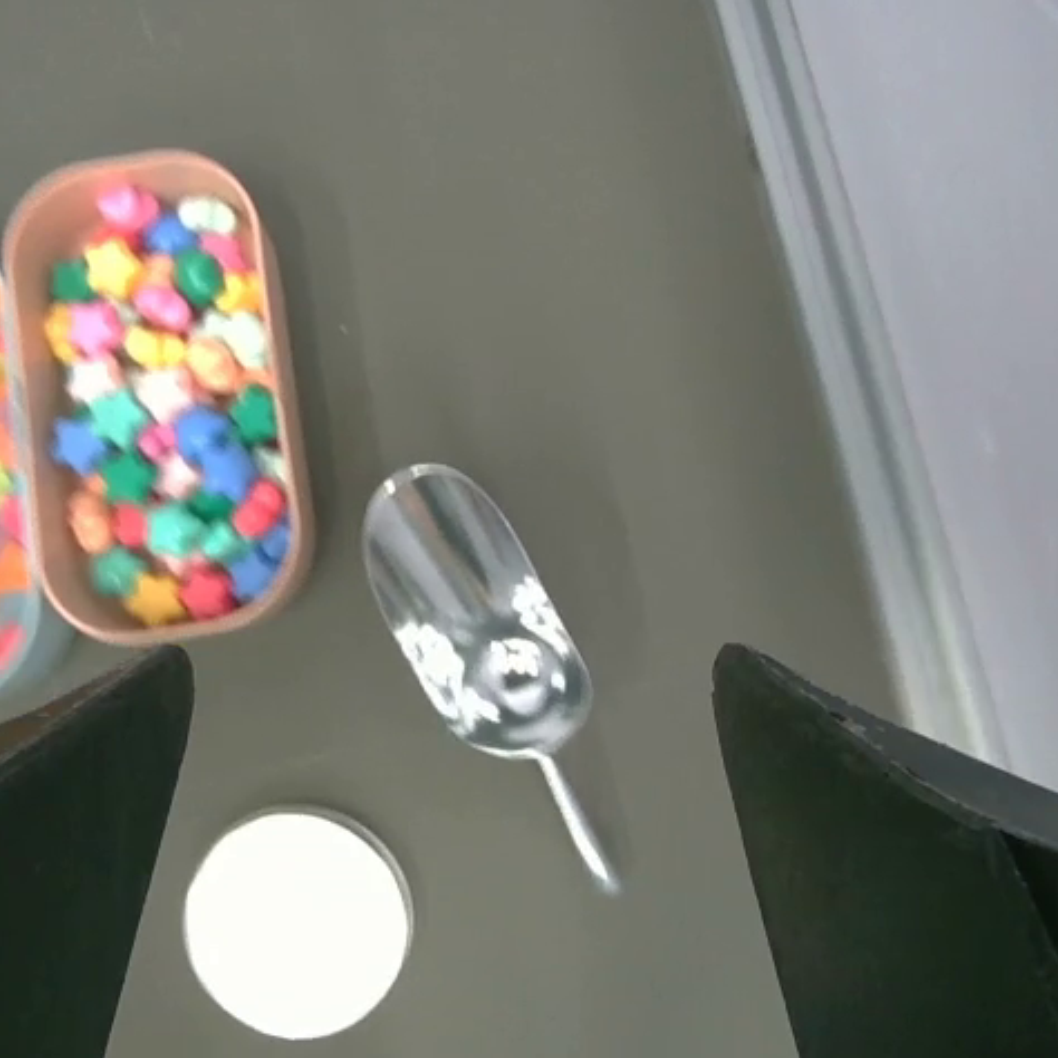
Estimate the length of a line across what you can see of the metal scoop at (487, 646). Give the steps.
Real span ≈ 19.1 cm
Edges: (394, 473), (618, 890)
Span in the image = sqrt((618 - 394)^2 + (890 - 473)^2) = 473 px
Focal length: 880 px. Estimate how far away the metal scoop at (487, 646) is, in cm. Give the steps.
Distance from the camera = focal length * real span / span in the image = 880 * 19.1 / 473 = 35.5 cm
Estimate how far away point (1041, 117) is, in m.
0.28
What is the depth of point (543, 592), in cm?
35.4
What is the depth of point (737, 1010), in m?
0.35
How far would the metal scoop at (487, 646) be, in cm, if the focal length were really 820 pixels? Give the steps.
Distance from the camera = focal length * real span / span in the image = 820 * 19.1 / 473 = 33.1 cm
